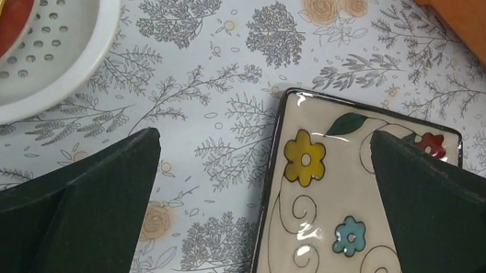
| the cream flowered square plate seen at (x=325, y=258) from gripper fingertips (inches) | 9 |
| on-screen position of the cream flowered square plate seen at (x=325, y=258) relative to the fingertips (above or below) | below |
